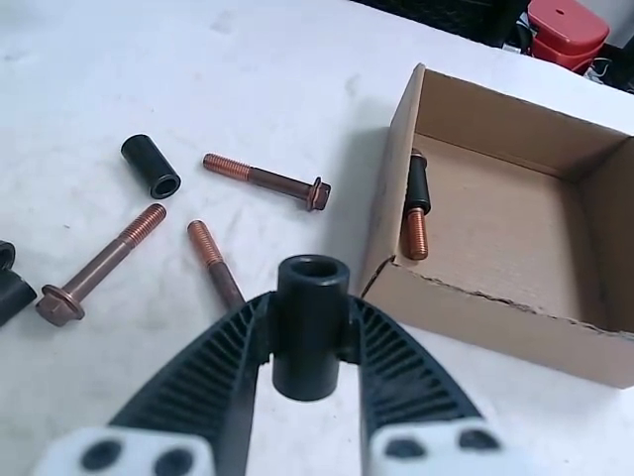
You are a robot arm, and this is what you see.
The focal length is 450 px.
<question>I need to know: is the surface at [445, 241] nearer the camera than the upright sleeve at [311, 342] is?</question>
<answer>No</answer>
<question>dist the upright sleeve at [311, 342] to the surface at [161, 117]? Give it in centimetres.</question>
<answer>21</answer>
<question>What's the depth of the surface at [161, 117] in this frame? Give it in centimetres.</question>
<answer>28</answer>
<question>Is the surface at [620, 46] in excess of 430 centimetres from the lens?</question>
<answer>No</answer>
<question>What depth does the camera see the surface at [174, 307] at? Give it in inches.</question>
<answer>8</answer>
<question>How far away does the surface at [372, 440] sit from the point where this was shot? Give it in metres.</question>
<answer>0.08</answer>
